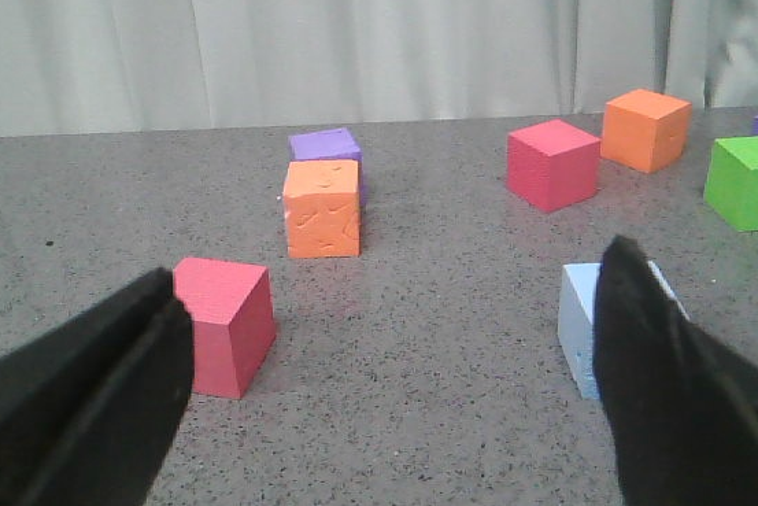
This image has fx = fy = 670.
Q1. What would you say the width of the red cube at [551, 155] is?
A1. 8.3 centimeters

